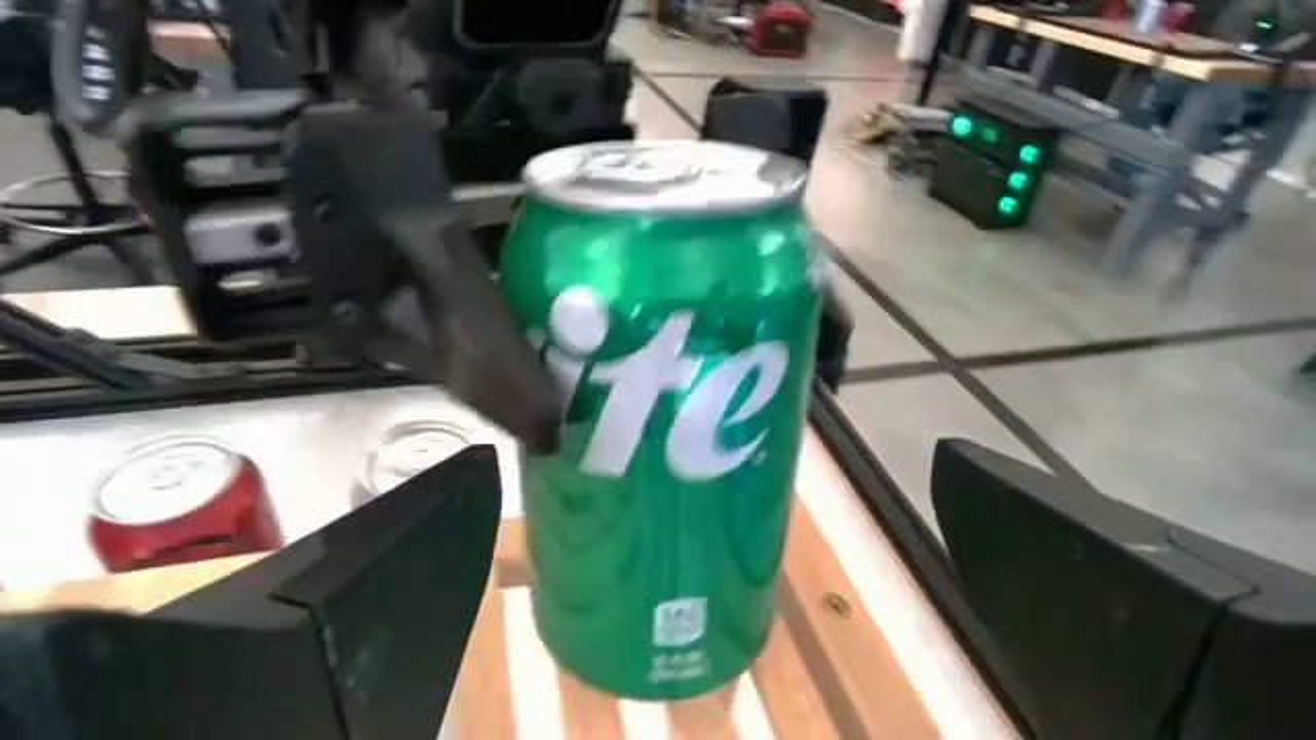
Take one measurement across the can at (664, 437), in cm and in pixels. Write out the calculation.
Physical size ≈ 12.0 cm
Edge pixels: (664, 142), (664, 699)
Size in the image = 699 - 142 = 557 px
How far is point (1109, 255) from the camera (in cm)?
297.7
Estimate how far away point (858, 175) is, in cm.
379.6
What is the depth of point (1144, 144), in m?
2.838
